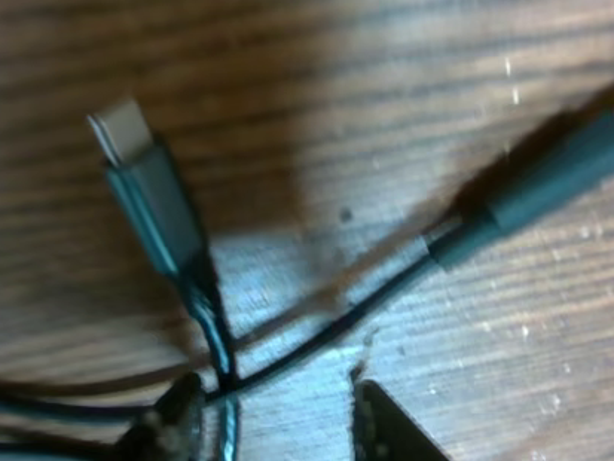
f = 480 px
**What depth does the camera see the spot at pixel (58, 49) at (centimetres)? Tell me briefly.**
Depth: 7.2 cm.

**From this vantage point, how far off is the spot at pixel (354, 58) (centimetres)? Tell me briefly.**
7.9 cm, roughly.

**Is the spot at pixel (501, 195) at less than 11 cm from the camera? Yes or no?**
yes

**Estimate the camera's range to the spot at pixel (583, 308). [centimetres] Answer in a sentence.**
It's about 10.9 cm away.

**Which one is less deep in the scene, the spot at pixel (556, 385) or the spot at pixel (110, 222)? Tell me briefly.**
Going with the spot at pixel (110, 222).

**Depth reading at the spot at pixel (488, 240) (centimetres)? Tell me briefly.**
Depth: 8.8 cm.

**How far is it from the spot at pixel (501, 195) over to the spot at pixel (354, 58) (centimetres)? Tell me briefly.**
Looks like 3.4 cm.

